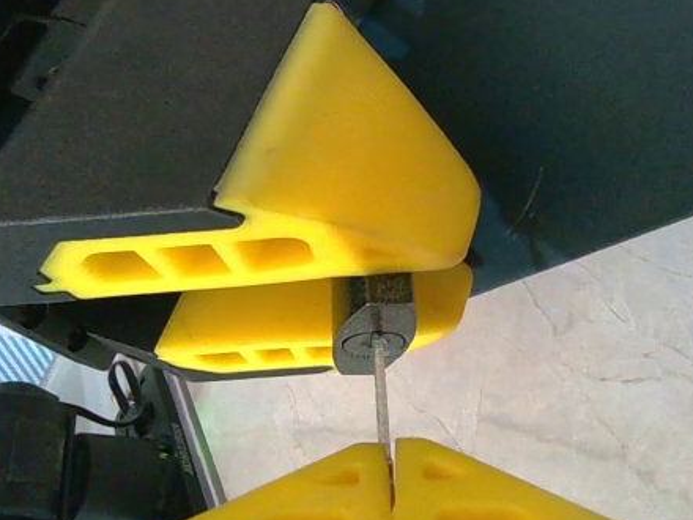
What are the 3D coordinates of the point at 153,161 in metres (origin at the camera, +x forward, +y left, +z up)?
(0.082, 0.025, 0.013)

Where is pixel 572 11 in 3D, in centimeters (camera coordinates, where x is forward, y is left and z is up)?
(8.2, -3.1, 3.4)

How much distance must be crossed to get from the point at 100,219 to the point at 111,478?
0.368m

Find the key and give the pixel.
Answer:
(381, 404)

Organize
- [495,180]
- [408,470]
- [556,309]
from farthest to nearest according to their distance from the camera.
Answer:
1. [556,309]
2. [495,180]
3. [408,470]

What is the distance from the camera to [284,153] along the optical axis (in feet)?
0.270

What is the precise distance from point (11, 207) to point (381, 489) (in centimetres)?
5.8

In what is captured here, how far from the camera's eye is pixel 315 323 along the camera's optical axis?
0.117 meters

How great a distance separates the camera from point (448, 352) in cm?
28.8

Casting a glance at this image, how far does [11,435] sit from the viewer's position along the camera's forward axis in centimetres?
36.0

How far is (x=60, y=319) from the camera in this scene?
0.409 feet

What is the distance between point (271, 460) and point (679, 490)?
0.761 ft

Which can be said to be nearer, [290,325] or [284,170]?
[284,170]

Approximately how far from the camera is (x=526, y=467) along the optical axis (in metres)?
0.242

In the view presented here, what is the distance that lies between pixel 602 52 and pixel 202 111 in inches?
2.22

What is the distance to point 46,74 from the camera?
0.324 feet

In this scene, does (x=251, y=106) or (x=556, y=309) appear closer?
(x=251, y=106)

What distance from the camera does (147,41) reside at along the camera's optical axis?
89 mm
